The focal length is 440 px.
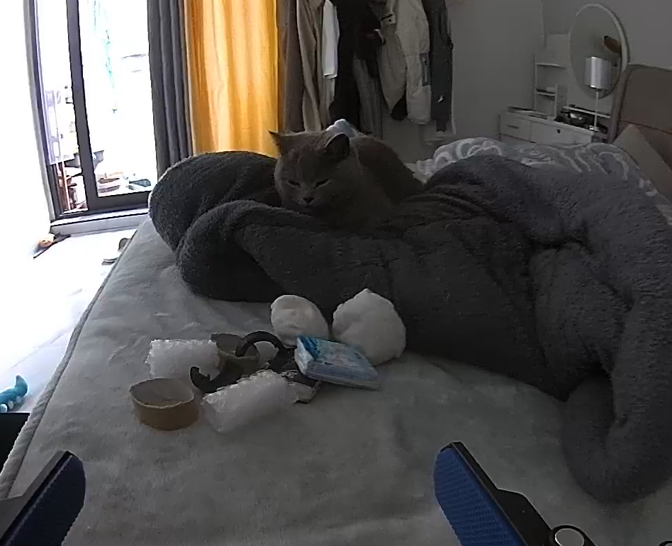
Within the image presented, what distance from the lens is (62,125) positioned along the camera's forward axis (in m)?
2.065

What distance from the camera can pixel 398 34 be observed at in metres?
1.855

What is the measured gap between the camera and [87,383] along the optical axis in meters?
0.349

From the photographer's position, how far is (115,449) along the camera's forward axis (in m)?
0.274

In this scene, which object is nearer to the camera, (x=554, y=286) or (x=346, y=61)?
(x=554, y=286)

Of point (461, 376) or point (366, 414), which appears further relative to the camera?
point (461, 376)

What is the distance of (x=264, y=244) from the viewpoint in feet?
1.594

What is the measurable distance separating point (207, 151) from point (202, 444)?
193.4 centimetres

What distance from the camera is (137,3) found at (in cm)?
190.0

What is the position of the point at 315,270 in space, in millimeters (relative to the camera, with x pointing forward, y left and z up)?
(476, 22, 3)

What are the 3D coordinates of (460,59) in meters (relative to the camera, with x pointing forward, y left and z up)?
(2.225, -0.752, 1.226)

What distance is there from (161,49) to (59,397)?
1.919 meters

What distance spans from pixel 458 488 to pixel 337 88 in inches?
76.66

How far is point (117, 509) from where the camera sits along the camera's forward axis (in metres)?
0.227

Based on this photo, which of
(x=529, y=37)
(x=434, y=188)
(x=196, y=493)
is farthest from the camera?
(x=529, y=37)

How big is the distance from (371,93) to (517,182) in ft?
5.392

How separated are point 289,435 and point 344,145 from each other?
1.151ft

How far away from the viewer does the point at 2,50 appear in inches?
57.73

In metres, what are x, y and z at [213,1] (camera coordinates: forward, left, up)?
(1.707, 0.506, 1.302)

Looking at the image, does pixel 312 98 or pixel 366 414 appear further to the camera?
pixel 312 98

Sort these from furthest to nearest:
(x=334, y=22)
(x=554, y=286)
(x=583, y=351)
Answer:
(x=334, y=22) > (x=554, y=286) > (x=583, y=351)

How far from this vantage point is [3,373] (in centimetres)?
98.8

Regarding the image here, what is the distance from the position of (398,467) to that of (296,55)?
1.845 m
